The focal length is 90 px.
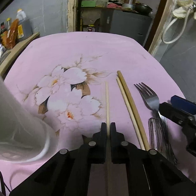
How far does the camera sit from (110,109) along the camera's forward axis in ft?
0.436

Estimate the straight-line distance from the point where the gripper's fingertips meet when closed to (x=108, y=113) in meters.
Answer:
0.018

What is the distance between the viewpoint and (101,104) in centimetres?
13.7

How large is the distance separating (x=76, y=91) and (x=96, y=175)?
0.125m

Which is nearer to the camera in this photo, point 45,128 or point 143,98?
point 45,128

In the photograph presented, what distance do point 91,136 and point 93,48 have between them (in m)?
0.217

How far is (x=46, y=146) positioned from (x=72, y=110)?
0.063 m

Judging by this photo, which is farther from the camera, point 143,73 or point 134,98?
point 143,73

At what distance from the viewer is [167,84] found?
166mm

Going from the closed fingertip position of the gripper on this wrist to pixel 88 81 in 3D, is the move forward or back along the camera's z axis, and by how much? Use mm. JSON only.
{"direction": "forward", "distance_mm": 32}

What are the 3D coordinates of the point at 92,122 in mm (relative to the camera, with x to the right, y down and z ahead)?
(-8, 33, 121)

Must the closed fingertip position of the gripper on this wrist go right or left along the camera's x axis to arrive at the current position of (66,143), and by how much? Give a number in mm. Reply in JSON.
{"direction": "left", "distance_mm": 53}

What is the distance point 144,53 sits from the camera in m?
0.243

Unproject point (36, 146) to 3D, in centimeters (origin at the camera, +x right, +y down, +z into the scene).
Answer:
(-6.0, 4.4, 6.5)

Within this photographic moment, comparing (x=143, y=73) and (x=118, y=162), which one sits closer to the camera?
(x=118, y=162)

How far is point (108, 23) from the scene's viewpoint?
77.7 centimetres

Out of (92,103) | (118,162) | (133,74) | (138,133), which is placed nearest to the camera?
(118,162)

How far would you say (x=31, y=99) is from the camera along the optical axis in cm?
13.3

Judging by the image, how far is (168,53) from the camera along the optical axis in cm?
59.3

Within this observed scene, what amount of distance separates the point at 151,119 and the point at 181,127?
0.237 ft

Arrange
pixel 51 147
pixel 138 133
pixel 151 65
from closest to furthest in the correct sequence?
pixel 51 147 → pixel 138 133 → pixel 151 65

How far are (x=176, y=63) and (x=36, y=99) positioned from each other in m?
0.904

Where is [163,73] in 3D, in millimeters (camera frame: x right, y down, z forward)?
(168, -68, 190)

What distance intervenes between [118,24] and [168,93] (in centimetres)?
95.9

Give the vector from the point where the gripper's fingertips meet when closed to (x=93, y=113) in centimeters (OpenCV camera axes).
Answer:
(-1.8, -1.9, 0.1)

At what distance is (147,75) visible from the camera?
17.8cm

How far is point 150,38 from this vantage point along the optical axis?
626 millimetres
